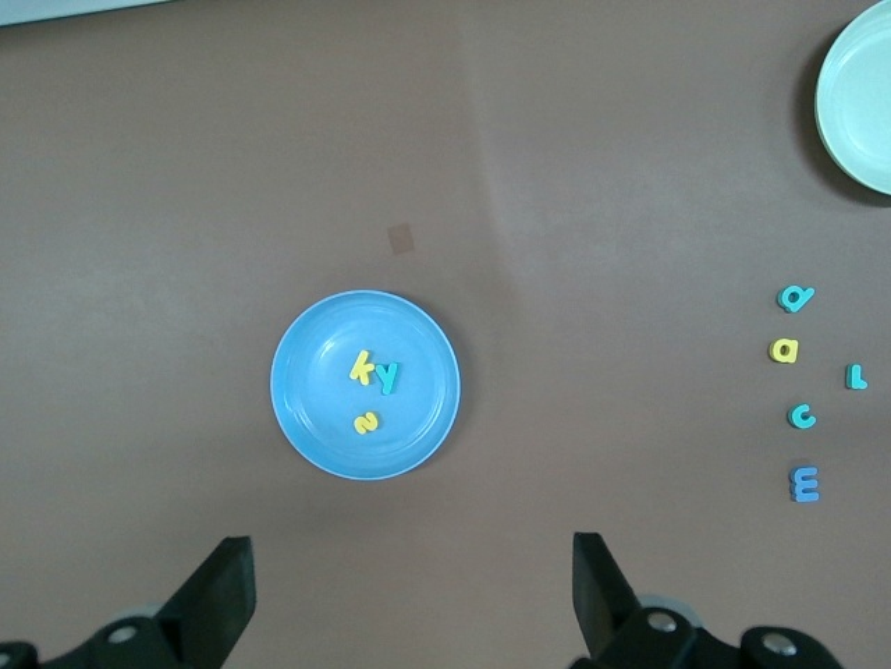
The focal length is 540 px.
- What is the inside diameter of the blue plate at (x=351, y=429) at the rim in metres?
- roughly 0.185 m
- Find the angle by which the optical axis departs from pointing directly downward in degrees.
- roughly 4°
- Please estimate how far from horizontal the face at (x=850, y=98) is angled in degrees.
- roughly 1°
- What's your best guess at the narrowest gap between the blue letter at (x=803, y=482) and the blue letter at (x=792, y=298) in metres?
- roughly 0.162 m
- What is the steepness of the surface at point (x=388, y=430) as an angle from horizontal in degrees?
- roughly 2°
